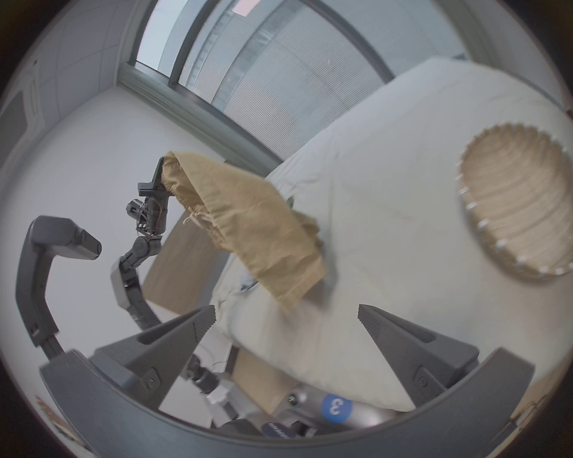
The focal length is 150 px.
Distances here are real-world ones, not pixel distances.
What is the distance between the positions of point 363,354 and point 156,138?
2087 mm

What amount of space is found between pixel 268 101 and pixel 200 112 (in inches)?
28.07

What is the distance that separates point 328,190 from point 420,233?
1.276 ft

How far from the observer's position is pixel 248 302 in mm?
612

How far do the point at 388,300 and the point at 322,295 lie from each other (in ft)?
0.54

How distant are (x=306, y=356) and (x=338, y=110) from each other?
5.697 ft

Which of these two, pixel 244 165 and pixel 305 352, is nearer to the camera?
pixel 305 352

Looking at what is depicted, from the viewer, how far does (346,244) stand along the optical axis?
38.4 cm

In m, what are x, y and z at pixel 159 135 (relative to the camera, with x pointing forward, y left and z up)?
(1.171, 1.330, 0.980)

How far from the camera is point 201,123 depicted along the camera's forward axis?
51.48 inches

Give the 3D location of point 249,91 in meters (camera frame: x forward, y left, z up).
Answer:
(1.196, 0.368, 1.375)

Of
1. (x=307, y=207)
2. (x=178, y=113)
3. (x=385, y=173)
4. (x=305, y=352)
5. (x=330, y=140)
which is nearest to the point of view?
(x=305, y=352)

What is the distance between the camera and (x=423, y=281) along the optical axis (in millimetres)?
199

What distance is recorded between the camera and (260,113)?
137.7cm

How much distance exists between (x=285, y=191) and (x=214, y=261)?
2.589 ft

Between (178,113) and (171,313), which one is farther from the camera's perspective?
(178,113)

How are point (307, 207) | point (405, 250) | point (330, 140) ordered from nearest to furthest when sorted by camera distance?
point (405, 250) → point (307, 207) → point (330, 140)

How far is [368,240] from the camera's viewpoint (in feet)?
1.11

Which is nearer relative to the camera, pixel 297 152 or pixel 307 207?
pixel 307 207

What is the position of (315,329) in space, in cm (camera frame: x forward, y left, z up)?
(32.1, -6.8, -23.3)

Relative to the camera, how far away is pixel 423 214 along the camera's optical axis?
9.89 inches

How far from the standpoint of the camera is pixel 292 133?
1508 mm

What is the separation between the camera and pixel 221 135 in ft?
4.59
